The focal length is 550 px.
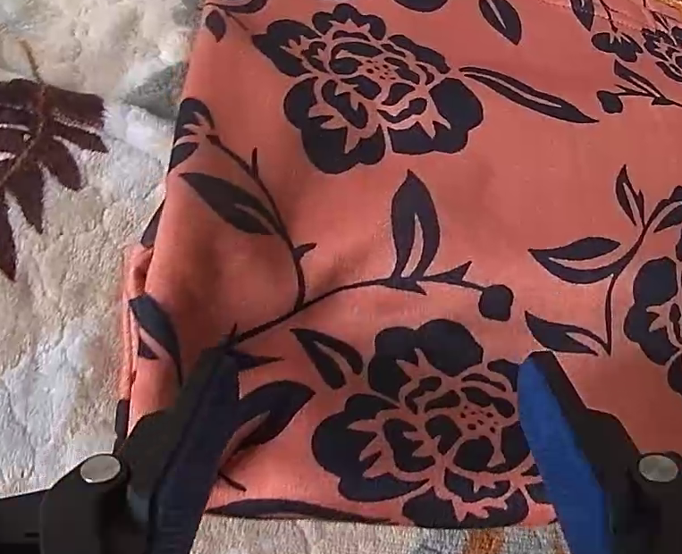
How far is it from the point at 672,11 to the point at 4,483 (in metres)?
0.38

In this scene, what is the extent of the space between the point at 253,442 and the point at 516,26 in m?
0.19

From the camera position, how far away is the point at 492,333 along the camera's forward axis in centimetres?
15.6

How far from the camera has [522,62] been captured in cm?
19.8

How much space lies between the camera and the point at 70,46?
0.20 m

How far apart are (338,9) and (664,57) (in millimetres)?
160

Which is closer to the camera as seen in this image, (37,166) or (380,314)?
(380,314)

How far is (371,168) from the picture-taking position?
167mm

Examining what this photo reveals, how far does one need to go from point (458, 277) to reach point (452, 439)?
0.05 metres

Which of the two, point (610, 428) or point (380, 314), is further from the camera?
point (380, 314)

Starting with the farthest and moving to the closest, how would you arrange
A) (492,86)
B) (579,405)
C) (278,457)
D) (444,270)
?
(492,86) > (444,270) > (278,457) > (579,405)

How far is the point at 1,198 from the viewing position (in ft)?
0.56

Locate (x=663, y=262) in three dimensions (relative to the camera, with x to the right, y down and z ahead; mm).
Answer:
(111, -3, 166)

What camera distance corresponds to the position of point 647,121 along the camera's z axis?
18.2 cm

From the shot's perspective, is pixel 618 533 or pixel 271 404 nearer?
pixel 618 533

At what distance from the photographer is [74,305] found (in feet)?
0.54

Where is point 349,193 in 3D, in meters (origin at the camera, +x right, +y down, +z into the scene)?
(0.002, -0.025, 0.164)

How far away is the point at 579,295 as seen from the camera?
0.16 m

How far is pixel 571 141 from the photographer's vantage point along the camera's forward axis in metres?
0.18

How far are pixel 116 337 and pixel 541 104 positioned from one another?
16.4 centimetres

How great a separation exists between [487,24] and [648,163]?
88 millimetres

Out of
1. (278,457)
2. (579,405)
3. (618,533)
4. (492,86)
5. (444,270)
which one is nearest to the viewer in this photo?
(618,533)

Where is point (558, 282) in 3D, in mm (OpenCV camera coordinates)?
(67, 3, 162)
